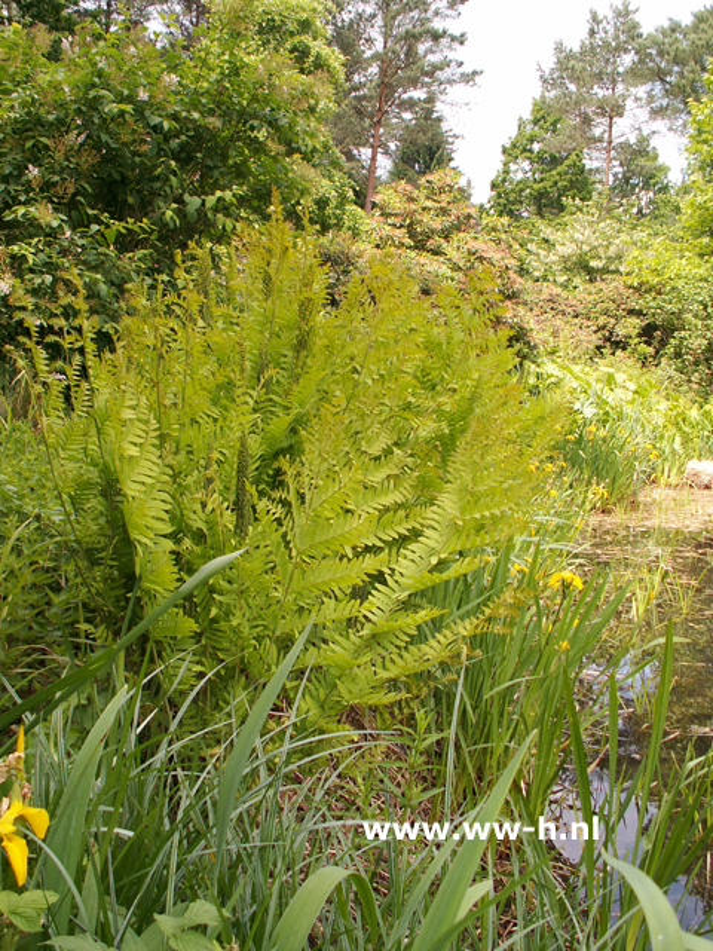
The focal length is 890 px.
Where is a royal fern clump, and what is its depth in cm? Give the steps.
Position in the image: (290, 464)
Endpoints: (45, 442), (535, 486)
Size in the image = sqrt((535 - 45)^2 + (486 - 442)^2) = 492 px
Physical size ≈ 166.5 cm
Distance from the camera = focal length * physical size / size in the image = 890 * 166.5 / 492 = 301.2 cm
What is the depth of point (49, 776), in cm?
270.5
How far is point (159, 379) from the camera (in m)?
2.973
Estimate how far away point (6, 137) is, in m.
4.496
